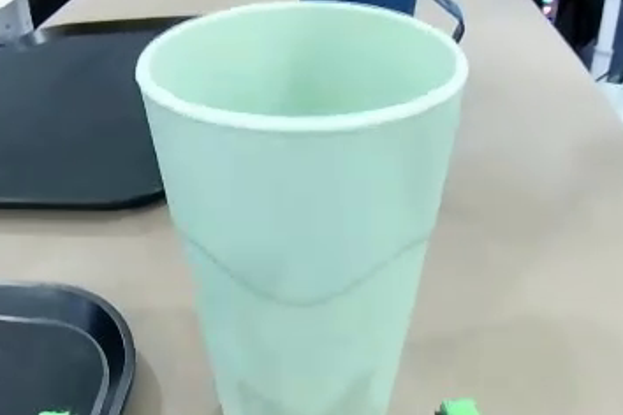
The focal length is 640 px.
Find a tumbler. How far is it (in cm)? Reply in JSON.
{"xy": [303, 238], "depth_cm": 15.1}
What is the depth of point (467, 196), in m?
0.378
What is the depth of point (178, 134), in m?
0.145
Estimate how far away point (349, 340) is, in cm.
18.1
